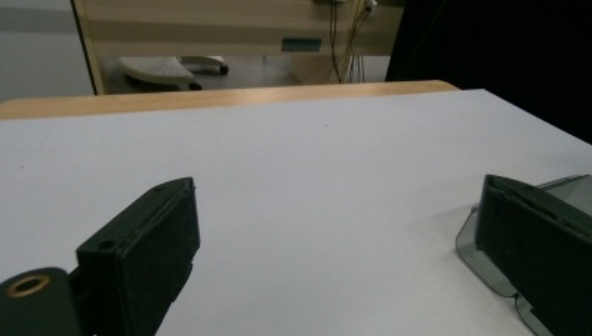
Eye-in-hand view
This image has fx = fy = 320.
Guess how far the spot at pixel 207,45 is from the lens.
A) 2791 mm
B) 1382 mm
B
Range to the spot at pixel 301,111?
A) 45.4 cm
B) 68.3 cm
A
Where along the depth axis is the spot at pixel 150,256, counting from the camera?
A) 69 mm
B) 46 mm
A
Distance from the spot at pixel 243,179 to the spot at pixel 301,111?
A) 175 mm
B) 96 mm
A
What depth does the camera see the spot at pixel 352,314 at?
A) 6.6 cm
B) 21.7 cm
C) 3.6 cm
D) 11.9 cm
B
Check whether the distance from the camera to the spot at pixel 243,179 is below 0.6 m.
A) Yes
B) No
A
